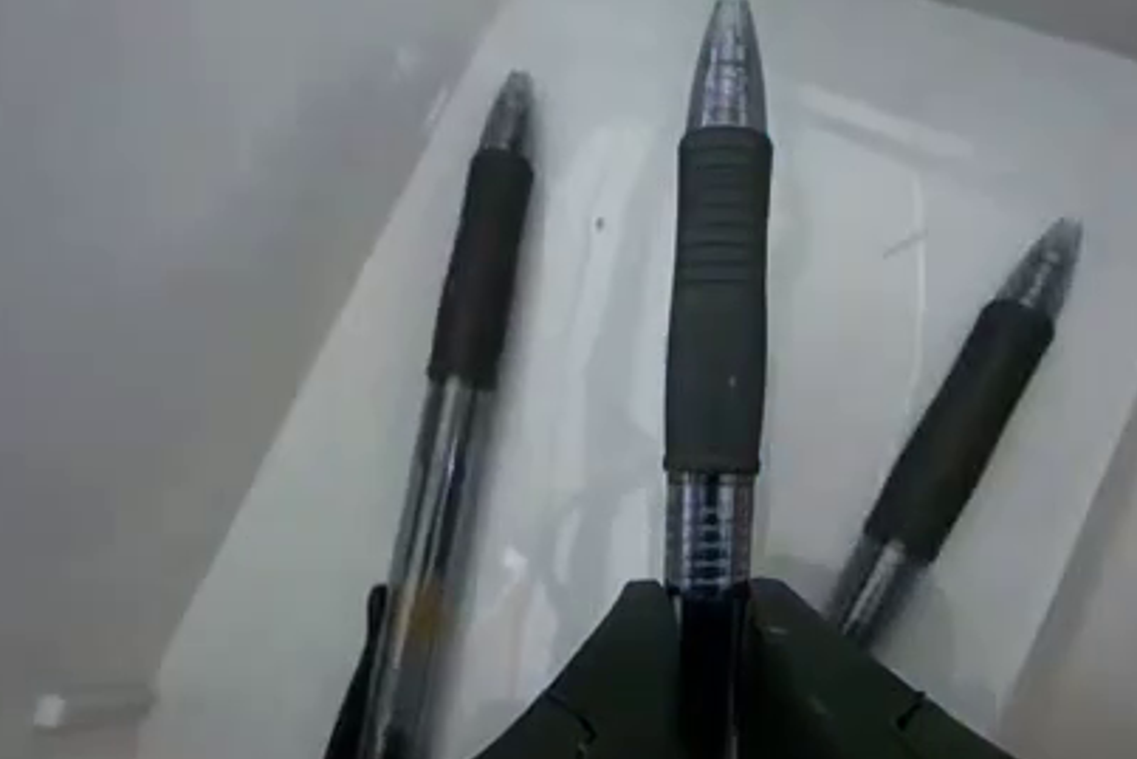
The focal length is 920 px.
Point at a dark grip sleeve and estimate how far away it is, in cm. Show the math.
Location: (720, 215)
Opposite edges: (713, 472), (723, 128)
Span in pixels = √((723 - 713)² + (472 - 128)²) = 344 px
True span ≈ 3.5 cm
Distance = focal length · true span / span in pixels = 920 · 3.5 / 344 = 9.4 cm
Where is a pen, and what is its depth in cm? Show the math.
Location: (940, 464)
Opposite edges: (927, 410), (994, 446)
Span in pixels = √((994 - 927)² + (446 - 410)²) = 76 px
True span ≈ 1.1 cm
Distance = focal length · true span / span in pixels = 920 · 1.1 / 76 = 13.3 cm
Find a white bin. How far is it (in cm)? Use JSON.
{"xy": [77, 275], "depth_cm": 11.3}
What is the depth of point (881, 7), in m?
0.154
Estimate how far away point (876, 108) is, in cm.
15.1
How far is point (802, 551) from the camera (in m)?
0.139
